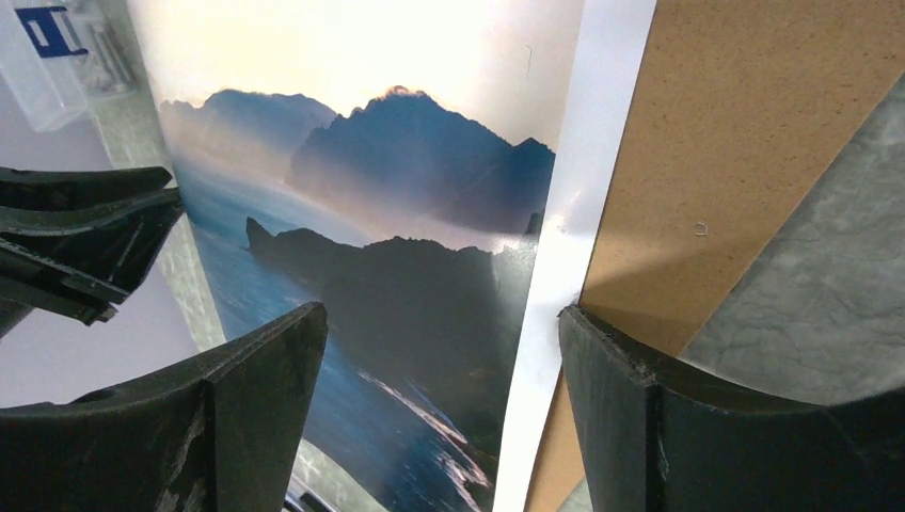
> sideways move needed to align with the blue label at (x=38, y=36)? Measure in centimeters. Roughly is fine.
left: 24 centimeters
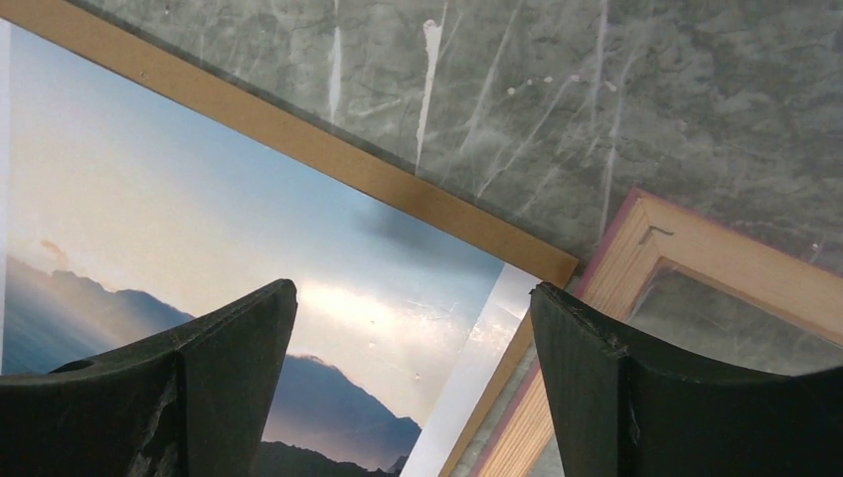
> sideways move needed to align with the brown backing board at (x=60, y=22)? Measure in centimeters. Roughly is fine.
left: 17 centimeters
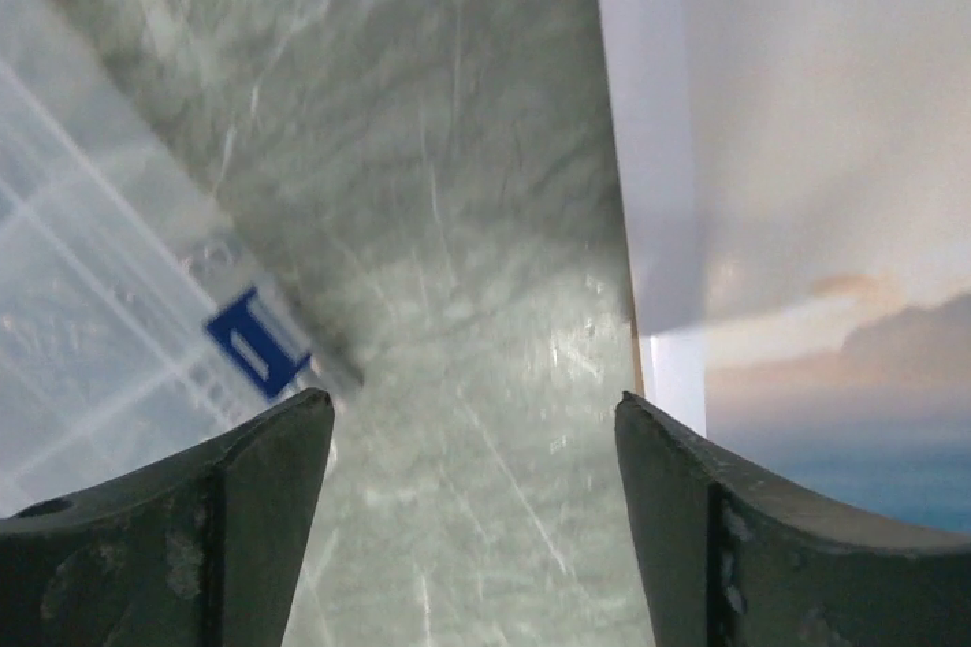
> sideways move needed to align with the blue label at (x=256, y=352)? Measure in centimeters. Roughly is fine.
left: 6 centimeters
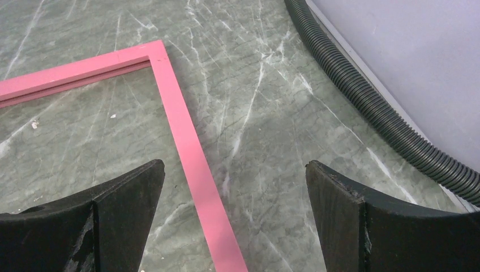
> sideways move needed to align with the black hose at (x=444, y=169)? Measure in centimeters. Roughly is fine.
right: 17 centimeters
